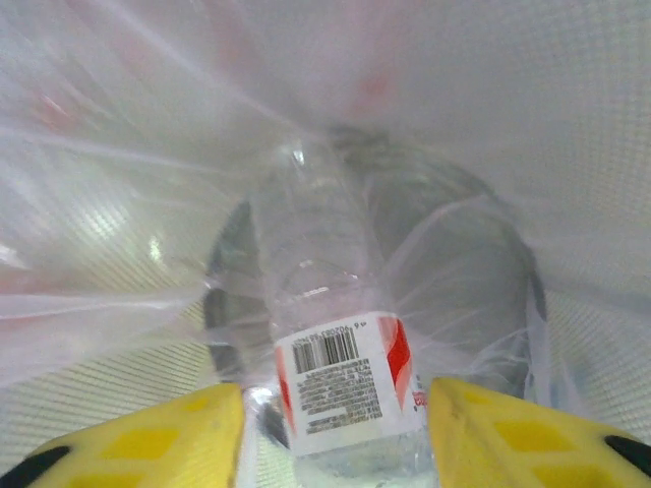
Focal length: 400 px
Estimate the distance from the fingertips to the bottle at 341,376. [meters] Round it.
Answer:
0.07 meters
